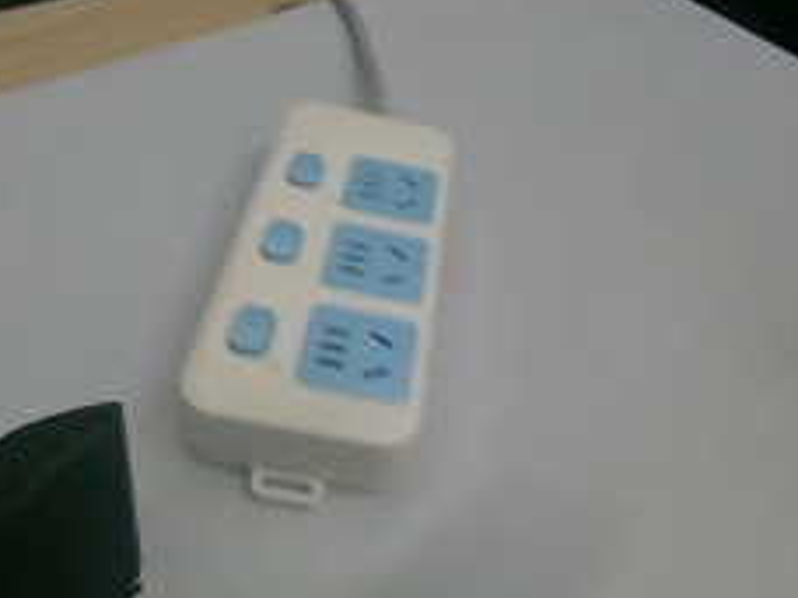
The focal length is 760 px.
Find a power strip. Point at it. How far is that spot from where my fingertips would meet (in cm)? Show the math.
Where the fingertips would meet: at (499, 428), depth ~ 11.4 cm
Power strip: at (306, 358), depth ~ 23.2 cm
Ahead = object depth - fingertip depth = 23.2 - 11.4 = 11.8 cm
Right of the fingertips ~ -4.9 cm
Down from the fingertips ~ -1.4 cm
Distance = sqrt(ahead**2 + right**2 + down**2) = sqrt(11.8**2 + (-4.9)**2 + (-1.4)**2) = 12.9 cm
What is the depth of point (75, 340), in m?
0.25
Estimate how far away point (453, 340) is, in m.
0.29
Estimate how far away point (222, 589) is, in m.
0.21
